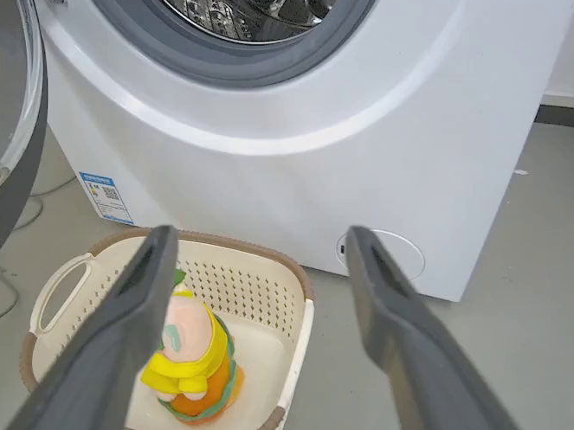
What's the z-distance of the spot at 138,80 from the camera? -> 20.3 in
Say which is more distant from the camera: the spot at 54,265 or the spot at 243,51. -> the spot at 54,265
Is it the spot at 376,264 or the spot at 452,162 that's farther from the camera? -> the spot at 452,162
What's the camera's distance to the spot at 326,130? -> 18.6 in
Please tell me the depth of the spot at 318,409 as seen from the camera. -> 20.9 in
